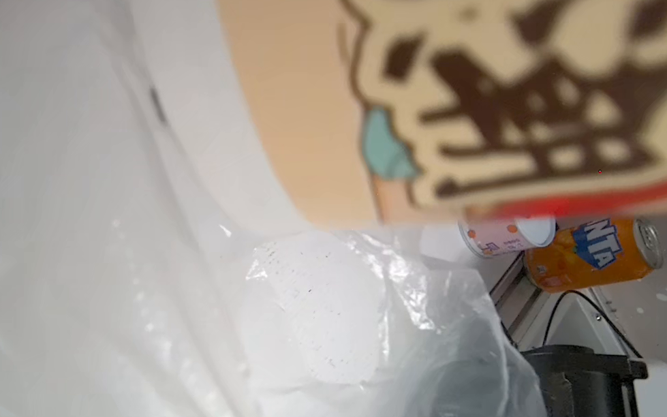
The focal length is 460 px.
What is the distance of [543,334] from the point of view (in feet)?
1.952

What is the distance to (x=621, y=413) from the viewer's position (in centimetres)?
36.4

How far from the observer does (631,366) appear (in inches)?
14.68

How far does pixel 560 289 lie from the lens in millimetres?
595
